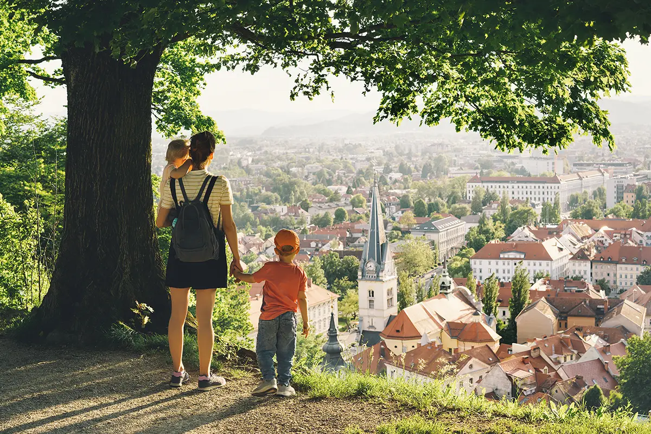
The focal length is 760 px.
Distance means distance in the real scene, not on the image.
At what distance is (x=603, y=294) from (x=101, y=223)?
53.3 m

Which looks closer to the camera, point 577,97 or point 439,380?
point 439,380

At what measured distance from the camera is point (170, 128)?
10.7m

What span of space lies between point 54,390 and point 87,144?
168 centimetres

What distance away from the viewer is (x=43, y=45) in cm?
939

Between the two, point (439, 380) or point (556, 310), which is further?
point (556, 310)

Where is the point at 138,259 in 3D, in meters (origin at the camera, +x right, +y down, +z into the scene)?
(-1.19, 0.27, 4.83)

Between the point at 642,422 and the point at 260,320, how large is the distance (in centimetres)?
188

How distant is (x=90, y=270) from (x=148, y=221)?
0.48m

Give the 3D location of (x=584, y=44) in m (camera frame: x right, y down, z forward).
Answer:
(1.18, -0.79, 3.48)

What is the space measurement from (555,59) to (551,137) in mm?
1392

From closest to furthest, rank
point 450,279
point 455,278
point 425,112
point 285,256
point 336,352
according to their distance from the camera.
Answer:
point 285,256 < point 425,112 < point 336,352 < point 450,279 < point 455,278

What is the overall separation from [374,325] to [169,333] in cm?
4476

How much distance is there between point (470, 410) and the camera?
3568 millimetres

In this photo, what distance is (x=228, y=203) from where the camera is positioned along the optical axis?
3645 millimetres

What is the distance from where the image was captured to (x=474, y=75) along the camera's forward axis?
4816mm

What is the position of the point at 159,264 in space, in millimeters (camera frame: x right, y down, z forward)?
(-1082, 310, 4977)

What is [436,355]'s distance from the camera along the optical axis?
25.7 m

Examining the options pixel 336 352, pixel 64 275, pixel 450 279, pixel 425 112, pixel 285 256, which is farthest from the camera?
pixel 450 279

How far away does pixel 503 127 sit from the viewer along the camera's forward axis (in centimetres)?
548

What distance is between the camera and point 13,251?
6.19 meters

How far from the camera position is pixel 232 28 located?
4684 millimetres

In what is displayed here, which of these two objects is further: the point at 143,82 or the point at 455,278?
the point at 455,278
